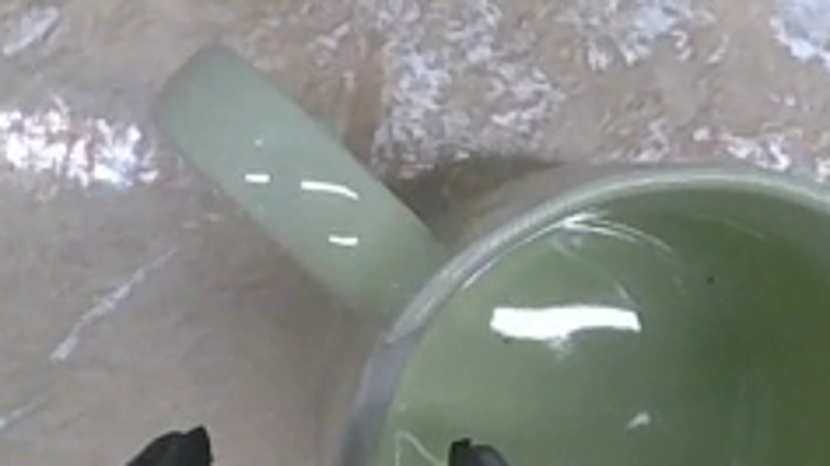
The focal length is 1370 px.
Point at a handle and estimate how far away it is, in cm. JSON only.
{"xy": [232, 124], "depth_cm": 16.8}
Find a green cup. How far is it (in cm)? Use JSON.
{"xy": [754, 401], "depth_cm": 23.6}
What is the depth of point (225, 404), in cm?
24.4
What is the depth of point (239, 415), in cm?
24.5
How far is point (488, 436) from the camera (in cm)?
24.3
